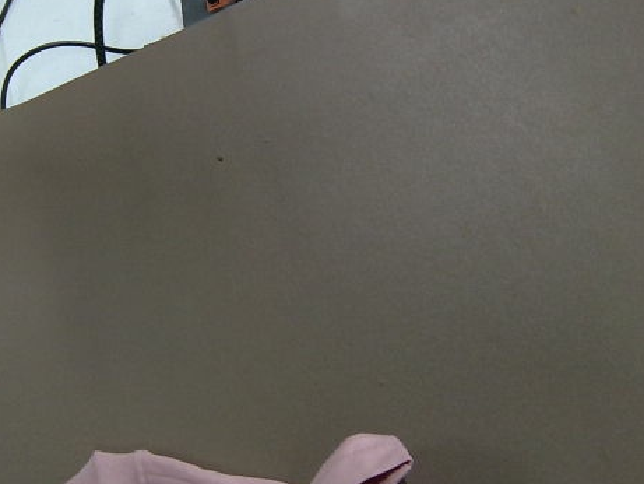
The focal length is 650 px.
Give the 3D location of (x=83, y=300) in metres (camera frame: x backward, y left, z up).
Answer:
(-0.301, 0.113, -0.027)

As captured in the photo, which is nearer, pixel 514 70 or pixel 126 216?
pixel 514 70

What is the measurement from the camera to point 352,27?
30.9 centimetres

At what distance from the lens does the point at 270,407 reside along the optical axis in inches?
10.49

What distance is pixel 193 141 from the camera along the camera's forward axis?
1.024ft

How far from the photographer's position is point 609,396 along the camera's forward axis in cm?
23.8

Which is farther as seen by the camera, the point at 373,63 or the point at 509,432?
the point at 373,63

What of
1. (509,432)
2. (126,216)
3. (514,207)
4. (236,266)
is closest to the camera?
(509,432)

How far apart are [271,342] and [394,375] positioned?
54 millimetres

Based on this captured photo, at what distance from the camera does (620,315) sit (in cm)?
24.5

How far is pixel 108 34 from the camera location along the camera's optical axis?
1.568ft

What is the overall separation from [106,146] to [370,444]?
0.638ft

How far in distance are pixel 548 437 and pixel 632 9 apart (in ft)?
0.593

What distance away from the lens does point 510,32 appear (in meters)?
0.289

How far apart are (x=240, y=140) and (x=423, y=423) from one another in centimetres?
15.2

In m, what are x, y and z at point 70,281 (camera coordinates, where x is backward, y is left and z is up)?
(-0.306, 0.120, -0.019)

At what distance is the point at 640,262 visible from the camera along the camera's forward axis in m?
0.249

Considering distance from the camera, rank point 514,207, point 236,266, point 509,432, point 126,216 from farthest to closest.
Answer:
1. point 126,216
2. point 236,266
3. point 514,207
4. point 509,432

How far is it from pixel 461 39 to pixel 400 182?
0.072 m

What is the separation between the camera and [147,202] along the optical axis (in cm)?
30.9

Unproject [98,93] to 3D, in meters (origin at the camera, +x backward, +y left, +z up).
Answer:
(-0.334, 0.117, 0.078)

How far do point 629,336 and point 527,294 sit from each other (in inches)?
1.52

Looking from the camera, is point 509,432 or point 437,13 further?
point 437,13
